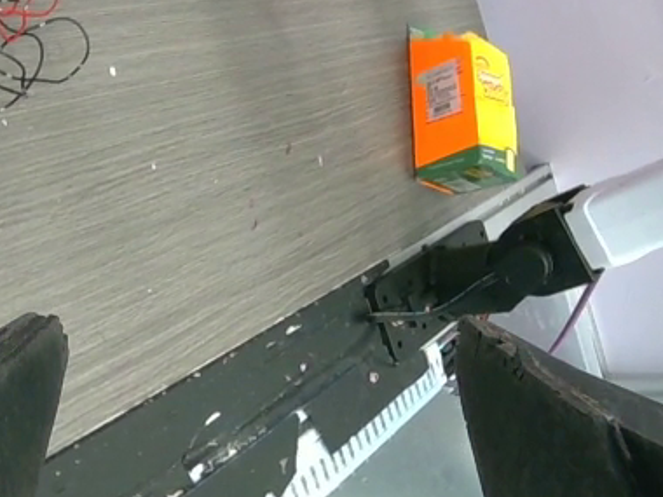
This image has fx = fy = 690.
Does the orange box at pixel (464, 117) have a width larger than 60 mm? Write 1 for yes and 0 for no.
1
Which horizontal direction must the orange box at pixel (464, 117) itself travel to be centred in the picture?
left
